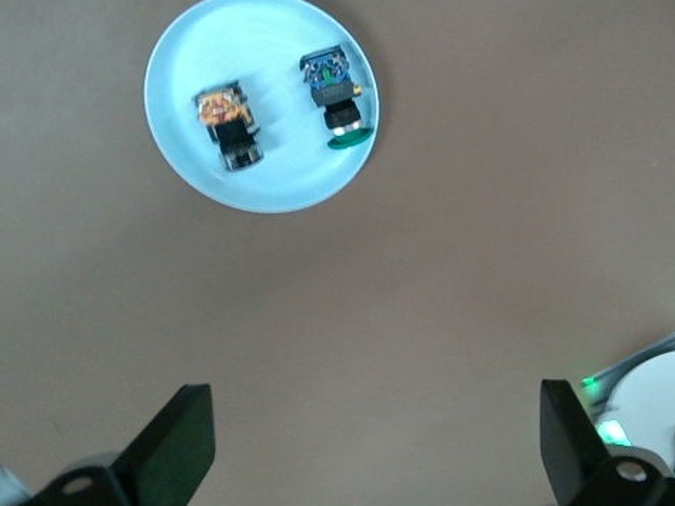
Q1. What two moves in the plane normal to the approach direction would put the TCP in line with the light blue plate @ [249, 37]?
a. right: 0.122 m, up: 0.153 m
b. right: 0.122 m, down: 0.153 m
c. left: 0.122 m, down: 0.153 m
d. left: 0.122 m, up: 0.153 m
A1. d

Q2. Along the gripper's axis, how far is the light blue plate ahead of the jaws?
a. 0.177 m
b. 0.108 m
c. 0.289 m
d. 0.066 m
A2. c

